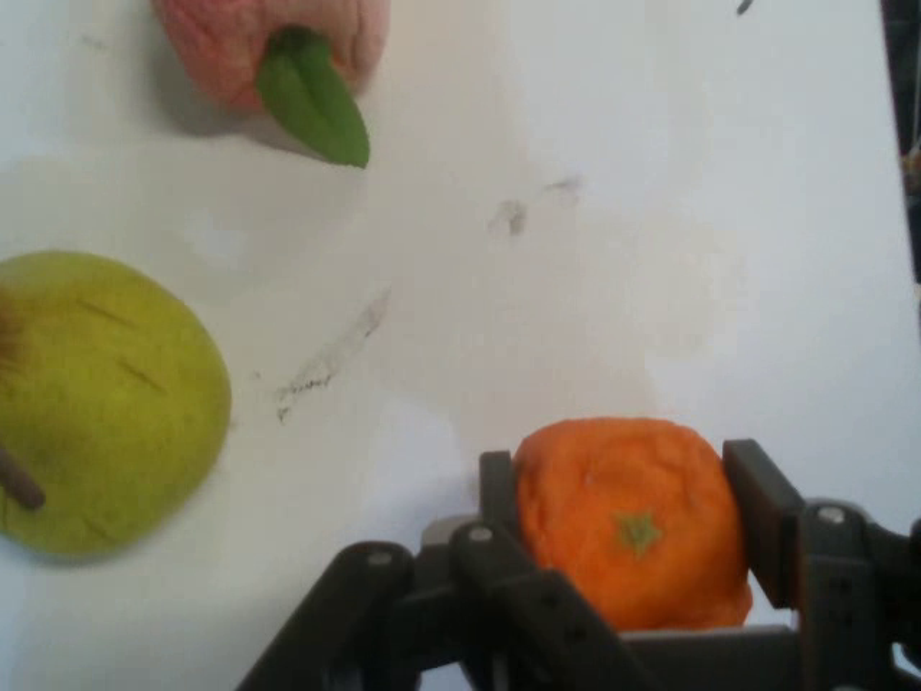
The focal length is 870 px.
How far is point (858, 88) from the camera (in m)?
0.285
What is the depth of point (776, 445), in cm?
26.8
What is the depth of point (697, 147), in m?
0.280
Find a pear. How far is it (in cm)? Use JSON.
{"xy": [117, 382], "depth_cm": 19.6}
